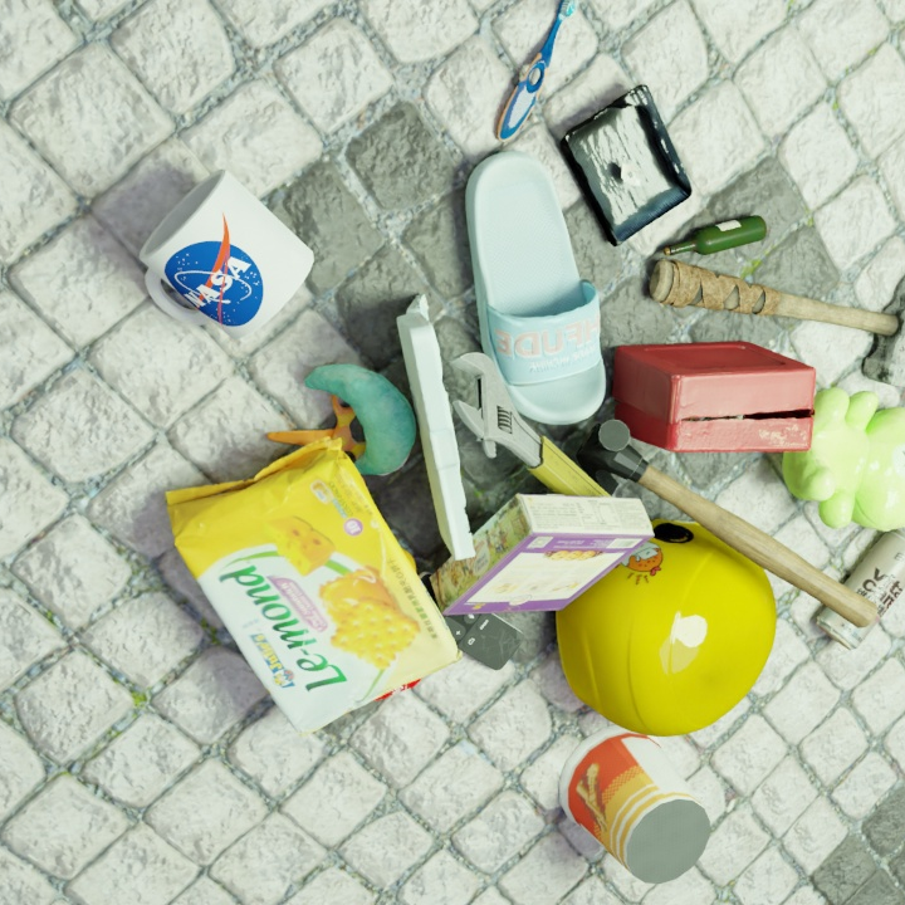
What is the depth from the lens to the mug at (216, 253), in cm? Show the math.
Edge pixels: (272, 212), (169, 315)
Physical size across the line of sight ≈ 11.0 cm
Size in pixels = √((272 - 169)² + (315 - 212)²) = 146 px
Focal length ≈ 1150 px
Distance from the camera = focal length · physical size / size in pixels = 1150 · 11.0 / 146 = 86.6 cm
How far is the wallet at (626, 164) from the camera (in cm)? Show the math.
Edge pixels: (601, 108), (658, 218)
Physical size across the line of sight ≈ 10.9 cm
Size in pixels = √((658 - 601)² + (218 - 108)²) = 124 px
Distance from the camera = focal length · physical size / size in pixels = 1150 · 10.9 / 124 = 101.1 cm
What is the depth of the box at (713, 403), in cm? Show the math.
Edge pixels: (611, 392), (816, 389)
Physical size across the line of sight ≈ 18.8 cm
Size in pixels = √((816 - 611)² + (392 - 389)²) = 205 px
Distance from the camera = focal length · physical size / size in pixels = 1150 · 18.8 / 205 = 105.5 cm
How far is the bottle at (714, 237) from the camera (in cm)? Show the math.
Edge pixels: (661, 252), (766, 224)
Physical size across the line of sight ≈ 10.1 cm
Size in pixels = √((766 - 661)² + (252 - 224)²) = 109 px
Distance from the camera = focal length · physical size / size in pixels = 1150 · 10.1 / 109 = 106.6 cm
